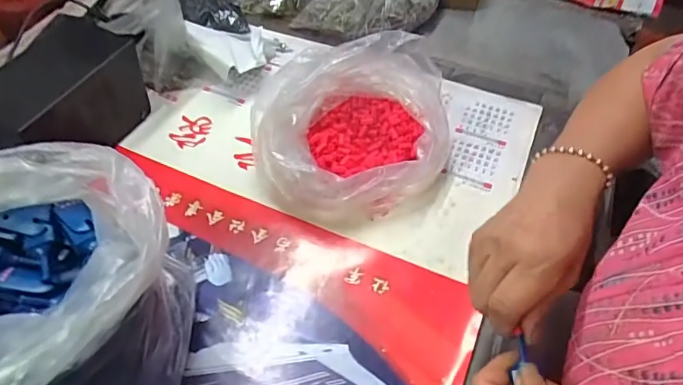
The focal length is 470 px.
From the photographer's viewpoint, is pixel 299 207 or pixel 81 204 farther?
pixel 299 207

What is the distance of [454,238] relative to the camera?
1.627 feet

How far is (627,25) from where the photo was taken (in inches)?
27.72

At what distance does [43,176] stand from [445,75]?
1.592ft

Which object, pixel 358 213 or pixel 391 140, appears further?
pixel 391 140

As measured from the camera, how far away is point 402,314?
45.3cm

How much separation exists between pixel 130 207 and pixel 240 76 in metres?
0.365

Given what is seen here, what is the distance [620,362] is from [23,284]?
1.278 feet

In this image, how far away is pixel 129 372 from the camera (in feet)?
1.002

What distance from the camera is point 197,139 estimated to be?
1.901 ft

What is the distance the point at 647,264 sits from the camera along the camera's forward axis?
306 mm

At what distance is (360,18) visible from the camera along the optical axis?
668 mm

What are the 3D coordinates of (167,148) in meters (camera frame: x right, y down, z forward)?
(-0.209, -0.053, 0.571)

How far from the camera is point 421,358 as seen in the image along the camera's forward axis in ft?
1.400

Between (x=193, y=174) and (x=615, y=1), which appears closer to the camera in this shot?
(x=193, y=174)

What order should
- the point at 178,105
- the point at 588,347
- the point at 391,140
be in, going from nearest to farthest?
the point at 588,347
the point at 391,140
the point at 178,105

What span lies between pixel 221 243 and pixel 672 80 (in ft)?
1.389

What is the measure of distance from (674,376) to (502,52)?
0.501 meters

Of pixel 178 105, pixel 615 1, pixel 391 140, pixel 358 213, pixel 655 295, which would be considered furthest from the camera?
pixel 615 1

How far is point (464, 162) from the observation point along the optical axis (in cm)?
55.6

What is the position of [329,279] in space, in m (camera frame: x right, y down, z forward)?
(-0.012, 0.085, 0.466)

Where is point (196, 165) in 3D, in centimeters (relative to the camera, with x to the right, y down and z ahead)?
(-16.9, -3.2, 55.5)

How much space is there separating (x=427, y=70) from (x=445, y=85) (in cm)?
3.7
